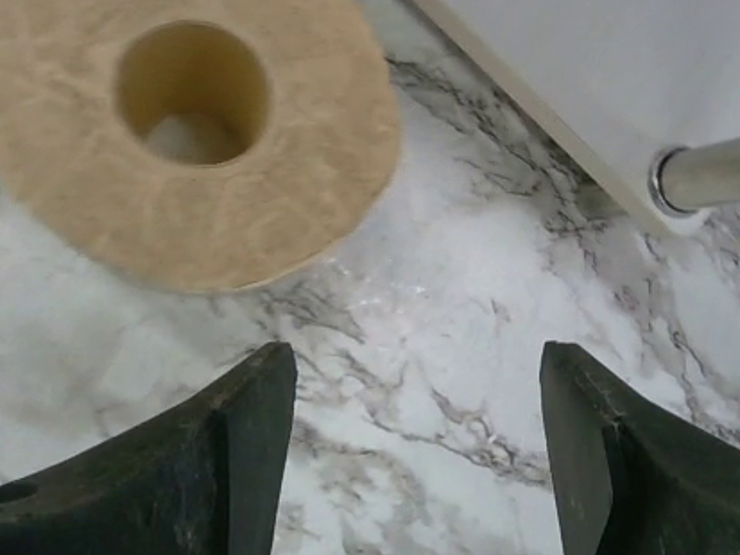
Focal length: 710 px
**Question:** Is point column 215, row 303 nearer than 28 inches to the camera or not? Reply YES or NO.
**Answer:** YES

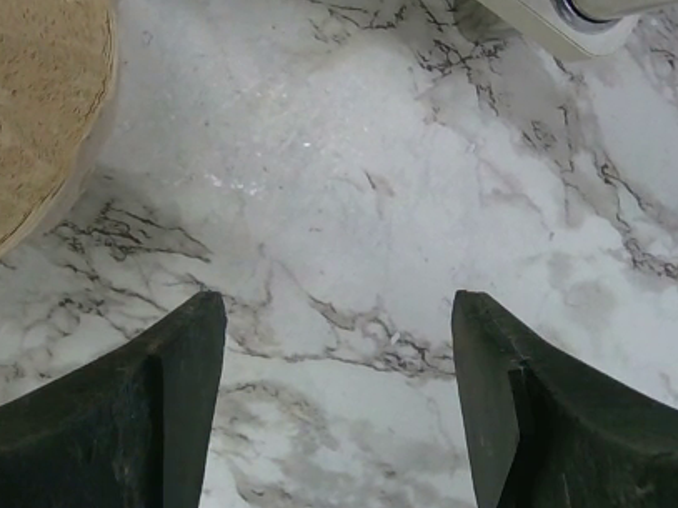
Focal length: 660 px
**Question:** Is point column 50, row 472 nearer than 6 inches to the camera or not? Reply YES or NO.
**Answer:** YES

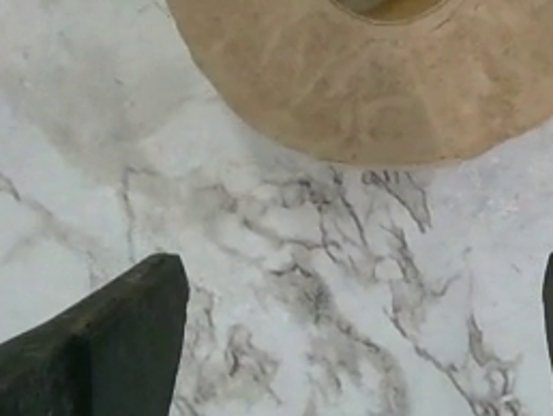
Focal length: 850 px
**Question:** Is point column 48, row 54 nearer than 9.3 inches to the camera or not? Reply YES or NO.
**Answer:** NO

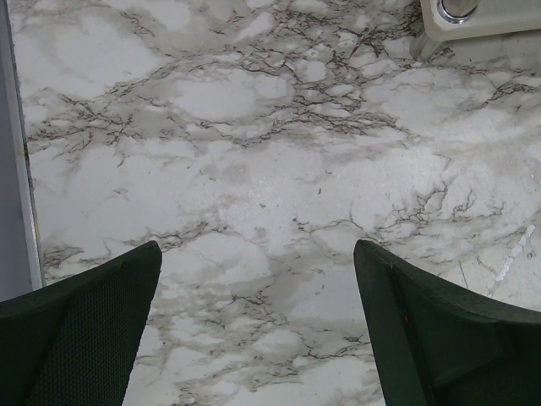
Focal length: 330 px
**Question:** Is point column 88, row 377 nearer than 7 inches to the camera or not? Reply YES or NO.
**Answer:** YES

